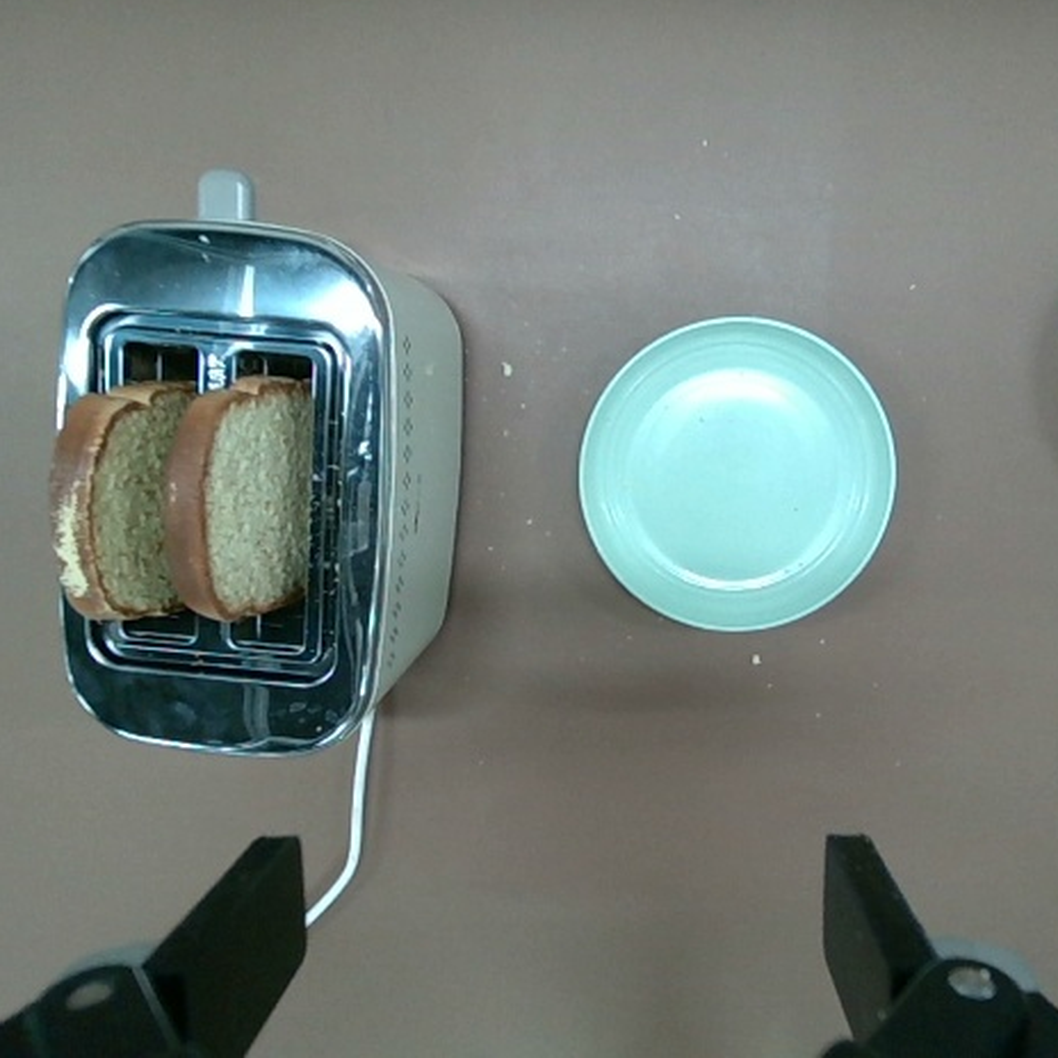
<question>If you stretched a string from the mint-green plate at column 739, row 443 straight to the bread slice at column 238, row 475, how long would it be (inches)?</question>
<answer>12.2 inches.</answer>
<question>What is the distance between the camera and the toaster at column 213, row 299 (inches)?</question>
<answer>15.3 inches.</answer>
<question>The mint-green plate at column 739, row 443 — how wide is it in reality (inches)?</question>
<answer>7.8 inches.</answer>
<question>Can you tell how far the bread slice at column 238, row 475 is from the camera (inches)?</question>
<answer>14.8 inches.</answer>
